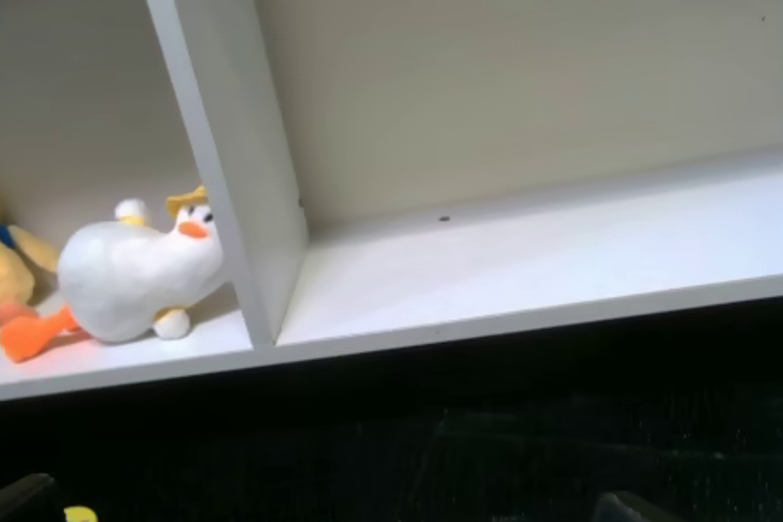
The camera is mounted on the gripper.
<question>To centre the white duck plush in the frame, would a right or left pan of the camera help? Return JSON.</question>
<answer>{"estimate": "left"}</answer>
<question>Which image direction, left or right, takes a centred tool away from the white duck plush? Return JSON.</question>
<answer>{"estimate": "right"}</answer>
